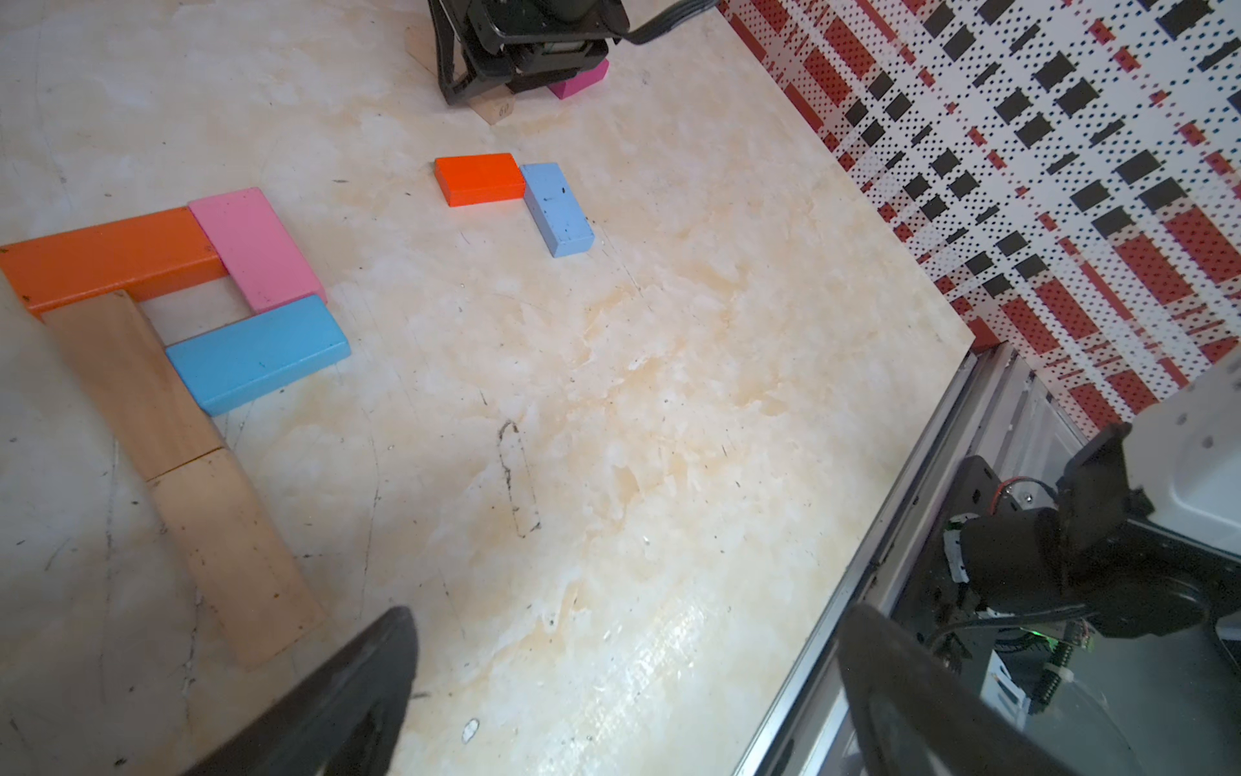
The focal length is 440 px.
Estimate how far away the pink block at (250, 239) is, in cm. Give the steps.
Real size ≈ 6.0 cm
Edge pixels: (222, 194), (289, 301)
Apparent size = √((289 − 222)² + (301 − 194)²) = 126 px
Distance = focal length × real size ÷ apparent size = 440 × 6.0 ÷ 126 = 21.0 cm
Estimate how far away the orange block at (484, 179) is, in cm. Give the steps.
Real size ≈ 5.2 cm
Edge pixels: (439, 183), (522, 176)
Apparent size = √((522 − 439)² + (183 − 176)²) = 83 px
Distance = focal length × real size ÷ apparent size = 440 × 5.2 ÷ 83 = 27.6 cm
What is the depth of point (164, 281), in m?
0.187
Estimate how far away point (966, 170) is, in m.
0.471
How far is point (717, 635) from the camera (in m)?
0.239
